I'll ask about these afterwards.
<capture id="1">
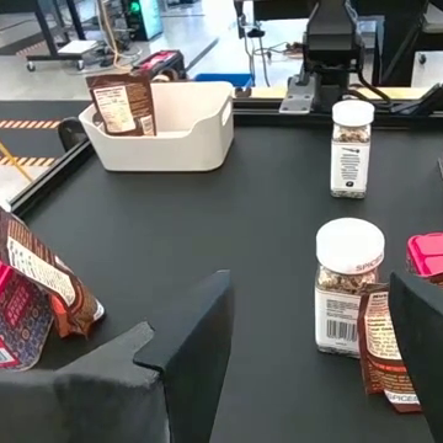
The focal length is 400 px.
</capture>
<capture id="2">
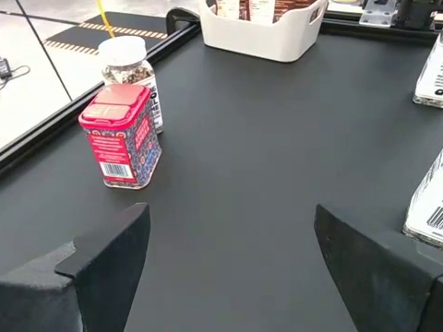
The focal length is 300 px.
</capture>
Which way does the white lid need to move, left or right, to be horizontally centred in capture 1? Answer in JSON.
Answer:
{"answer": "left"}
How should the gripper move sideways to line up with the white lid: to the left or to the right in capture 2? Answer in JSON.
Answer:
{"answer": "left"}
